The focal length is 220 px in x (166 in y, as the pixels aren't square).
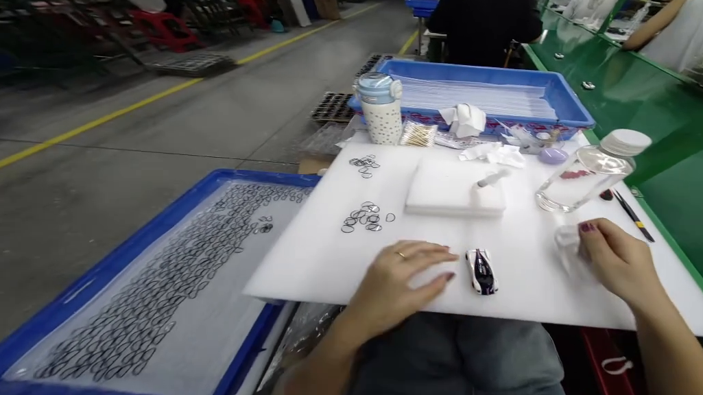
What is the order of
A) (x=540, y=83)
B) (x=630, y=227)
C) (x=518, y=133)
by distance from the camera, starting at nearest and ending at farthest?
(x=630, y=227) < (x=518, y=133) < (x=540, y=83)

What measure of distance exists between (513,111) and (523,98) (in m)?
0.098

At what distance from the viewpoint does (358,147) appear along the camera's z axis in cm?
48.8

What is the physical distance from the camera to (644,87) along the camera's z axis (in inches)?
30.62

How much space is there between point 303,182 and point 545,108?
75.2 cm

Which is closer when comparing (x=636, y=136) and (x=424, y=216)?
(x=636, y=136)

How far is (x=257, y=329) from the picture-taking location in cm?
45.7

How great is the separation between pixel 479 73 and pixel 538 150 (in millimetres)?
425

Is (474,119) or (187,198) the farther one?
(187,198)

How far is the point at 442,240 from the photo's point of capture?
11.69 inches

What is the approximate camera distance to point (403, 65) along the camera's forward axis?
645mm

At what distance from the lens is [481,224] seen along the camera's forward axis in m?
0.299

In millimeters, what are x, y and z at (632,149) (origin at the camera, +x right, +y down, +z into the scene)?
(286, -66, 141)

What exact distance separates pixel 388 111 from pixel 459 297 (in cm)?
41.4

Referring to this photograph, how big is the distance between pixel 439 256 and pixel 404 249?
40mm

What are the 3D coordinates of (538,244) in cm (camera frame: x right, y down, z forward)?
(26.0, 9.4, 25.1)

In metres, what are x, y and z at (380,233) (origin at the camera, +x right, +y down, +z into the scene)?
(0.043, 0.071, 0.334)

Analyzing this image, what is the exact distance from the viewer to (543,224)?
0.270m

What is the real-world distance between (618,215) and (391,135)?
469mm

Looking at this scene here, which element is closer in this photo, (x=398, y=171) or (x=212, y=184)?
(x=398, y=171)

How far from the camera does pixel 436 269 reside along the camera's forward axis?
0.225 metres

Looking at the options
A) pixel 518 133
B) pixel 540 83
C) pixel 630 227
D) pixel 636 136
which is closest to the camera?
pixel 636 136

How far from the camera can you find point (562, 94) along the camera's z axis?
420 millimetres
